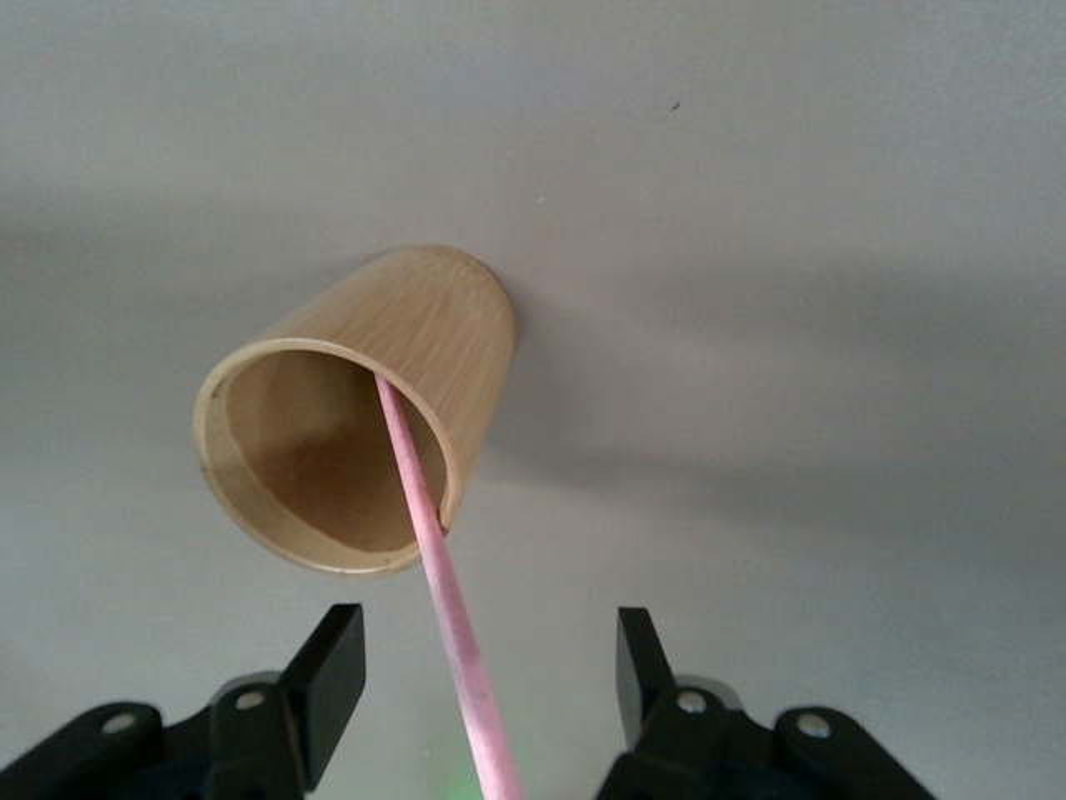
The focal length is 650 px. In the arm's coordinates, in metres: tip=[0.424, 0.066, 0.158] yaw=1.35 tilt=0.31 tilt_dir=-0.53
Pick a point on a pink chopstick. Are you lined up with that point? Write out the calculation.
Pink chopstick: pixel (435, 567)
Going straight down, the gripper lands at: (543, 389)
Offset right in the picture ≈ -0.019 m
Offset up in the picture ≈ 0.004 m
Picture right, in the arm's axes = (cos(yaw), sin(yaw)) = (cos(1.35), sin(1.35)) = (0.219, 0.976)
Picture up, in the arm's axes = (-sin(yaw), cos(yaw)) = (-0.976, 0.219)
Move = offset right × picture right + offset up × picture up = -0.019 × (0.219, 0.976) + 0.004 × (-0.976, 0.219) = (-0.008, -0.018) m
Target = tip + move = (0.424, 0.066) + (-0.008, -0.018) = (0.416, 0.048) m
Distance to move = √((-0.008)² + (-0.018)²) = 0.01970 m
Lined up (within 0.02 m)? 0.01970 < 0.02, so yes
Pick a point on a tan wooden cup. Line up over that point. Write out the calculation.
Tan wooden cup: pixel (358, 410)
Going straight down, the gripper lands at: (543, 389)
Offset right in the picture ≈ -0.072 m
Offset up in the picture ≈ 0.010 m, ignoring height (the point only appears below the landing spot because of the viewpoint)
Picture right, in the arm's axes = (cos(yaw), sin(yaw)) = (cos(1.35), sin(1.35)) = (0.219, 0.976)
Picture up, in the arm's axes = (-sin(yaw), cos(yaw)) = (-0.976, 0.219)
Move = offset right × picture right + offset up × picture up = -0.072 × (0.219, 0.976) + 0.010 × (-0.976, 0.219) = (-0.026, -0.068) m
Target = tip + move = (0.424, 0.066) + (-0.026, -0.068) = (0.398, -0.002) m
Distance to move = √((-0.026)² + (-0.068)²) = 0.073 m
Lined up to begin with (within 0.02 m)? 0.073 ≥ 0.02, so no
